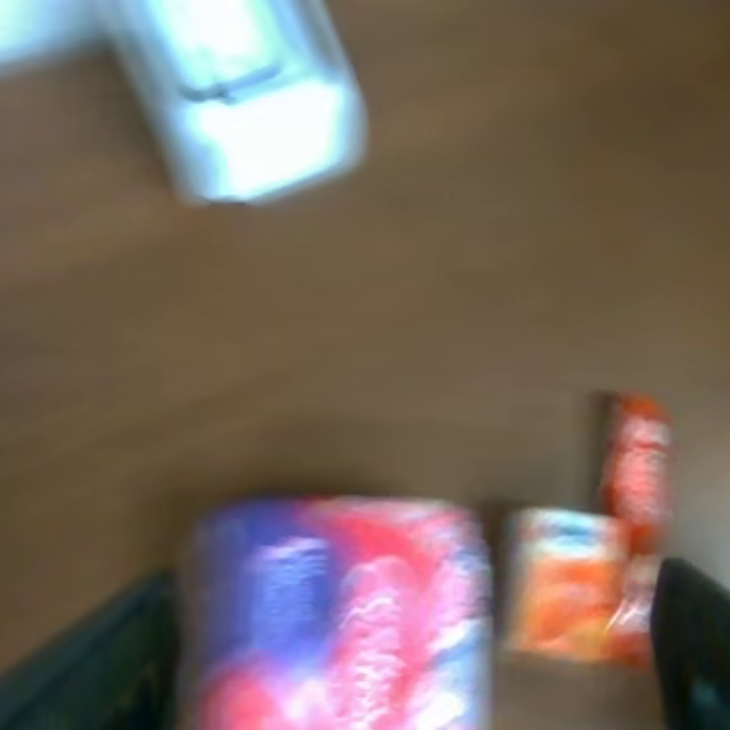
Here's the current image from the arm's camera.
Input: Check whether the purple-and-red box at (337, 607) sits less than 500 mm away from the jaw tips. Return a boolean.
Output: true
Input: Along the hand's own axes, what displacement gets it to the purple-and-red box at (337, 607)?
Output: left 38 mm, down 153 mm, forward 145 mm
